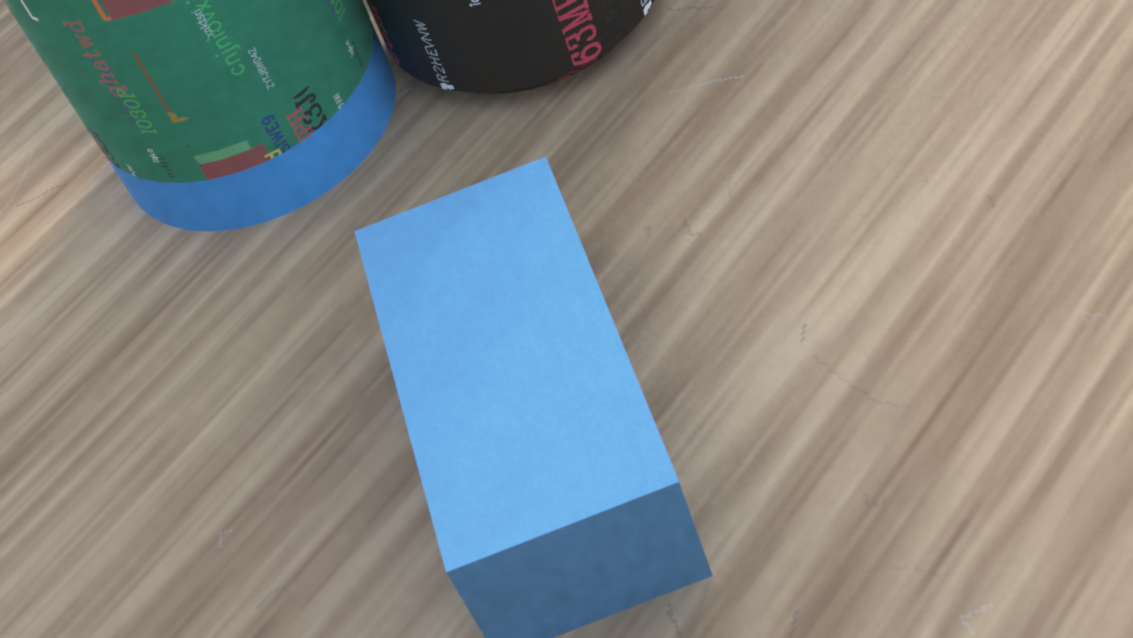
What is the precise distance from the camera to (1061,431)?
0.261 meters

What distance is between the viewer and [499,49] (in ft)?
1.089

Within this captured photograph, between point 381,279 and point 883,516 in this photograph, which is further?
point 381,279

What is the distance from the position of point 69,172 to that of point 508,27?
113 mm

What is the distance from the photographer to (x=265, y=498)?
29.4 cm

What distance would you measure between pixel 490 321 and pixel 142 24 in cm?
9.1

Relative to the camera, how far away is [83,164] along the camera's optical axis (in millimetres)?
371

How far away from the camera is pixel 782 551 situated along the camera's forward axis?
26.0 centimetres

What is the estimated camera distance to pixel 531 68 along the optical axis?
1.102ft

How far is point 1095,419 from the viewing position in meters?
0.261

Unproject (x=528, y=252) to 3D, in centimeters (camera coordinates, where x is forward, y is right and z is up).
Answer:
(27.9, -0.7, 1.1)

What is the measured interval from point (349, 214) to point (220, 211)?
27 millimetres

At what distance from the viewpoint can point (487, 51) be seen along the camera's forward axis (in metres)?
0.332

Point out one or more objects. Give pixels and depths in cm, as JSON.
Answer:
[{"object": "block", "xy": [525, 411], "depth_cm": 25.6}]

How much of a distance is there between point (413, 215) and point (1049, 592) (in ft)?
0.412

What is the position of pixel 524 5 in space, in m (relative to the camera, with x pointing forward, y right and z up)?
(0.324, -0.008, 0.062)

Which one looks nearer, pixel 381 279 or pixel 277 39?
pixel 381 279

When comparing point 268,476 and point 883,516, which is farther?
point 268,476
